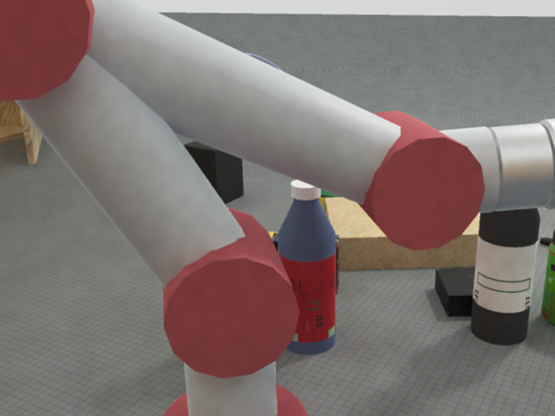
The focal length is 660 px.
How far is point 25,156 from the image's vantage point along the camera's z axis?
149.9 cm

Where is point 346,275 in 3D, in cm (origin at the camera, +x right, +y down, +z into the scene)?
(9.2, 9.0, 87.4)

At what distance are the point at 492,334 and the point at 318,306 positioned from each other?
0.193 meters

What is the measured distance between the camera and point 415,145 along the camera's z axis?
50.3 centimetres

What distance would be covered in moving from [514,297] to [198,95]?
0.422 metres

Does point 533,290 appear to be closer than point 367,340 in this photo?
No

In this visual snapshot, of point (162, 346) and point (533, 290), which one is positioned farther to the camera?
point (533, 290)

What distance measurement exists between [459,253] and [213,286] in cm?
51.9

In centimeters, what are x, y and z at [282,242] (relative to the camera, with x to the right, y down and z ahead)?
(0.5, 3.5, 66.9)

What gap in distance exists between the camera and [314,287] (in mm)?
671

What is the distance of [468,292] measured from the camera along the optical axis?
29.90 inches

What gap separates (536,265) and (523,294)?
22.1 centimetres

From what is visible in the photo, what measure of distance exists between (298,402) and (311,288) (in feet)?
0.448

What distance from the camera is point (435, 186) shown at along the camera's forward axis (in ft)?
1.699

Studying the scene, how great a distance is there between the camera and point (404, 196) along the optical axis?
516 mm

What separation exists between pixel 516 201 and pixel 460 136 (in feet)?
0.231

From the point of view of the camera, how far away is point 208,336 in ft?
1.511

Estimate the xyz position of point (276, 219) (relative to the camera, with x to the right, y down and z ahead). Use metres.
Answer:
(-0.001, 0.019, 1.076)

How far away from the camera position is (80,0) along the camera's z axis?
374 millimetres

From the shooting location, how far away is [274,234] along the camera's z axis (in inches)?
32.87
